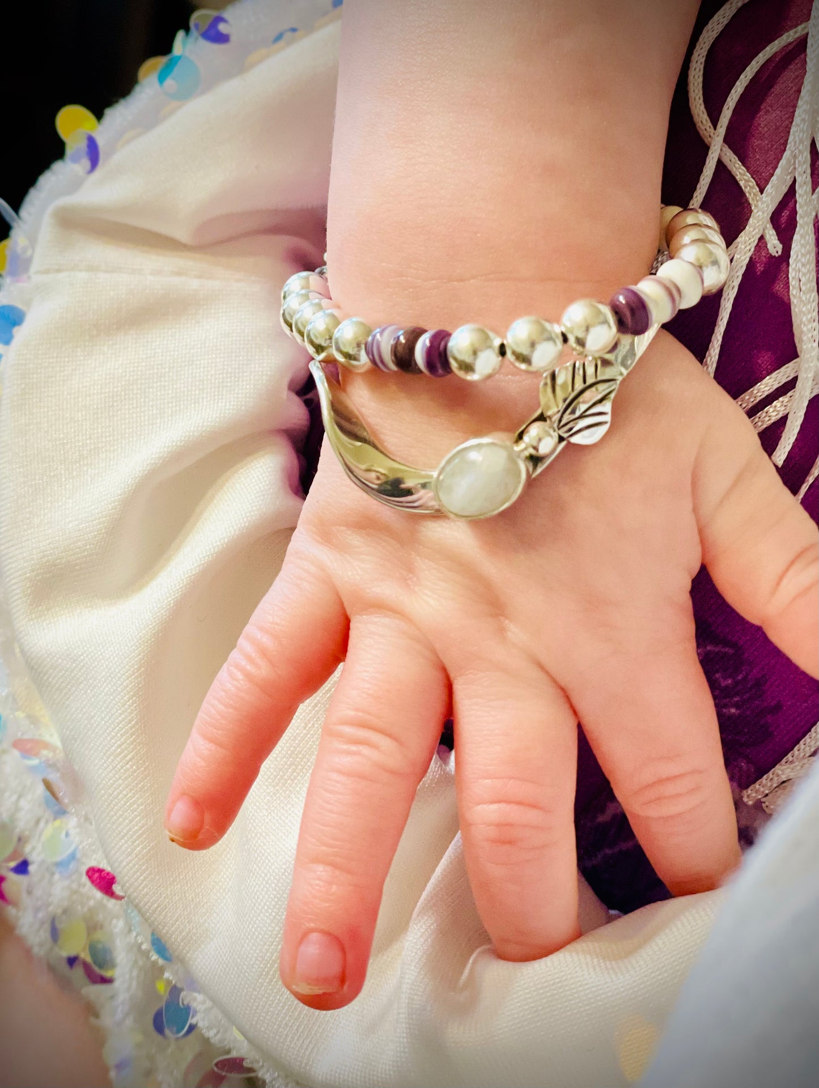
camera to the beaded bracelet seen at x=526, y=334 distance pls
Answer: Approx. 10.9 centimetres
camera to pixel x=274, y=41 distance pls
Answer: Approx. 15.6 centimetres
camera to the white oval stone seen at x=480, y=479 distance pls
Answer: Approx. 11.2 centimetres
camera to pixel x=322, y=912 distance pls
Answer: Approx. 11.5 centimetres
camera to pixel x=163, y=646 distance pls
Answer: Approx. 14.4 centimetres
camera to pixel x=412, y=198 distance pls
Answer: Approx. 12.0 centimetres
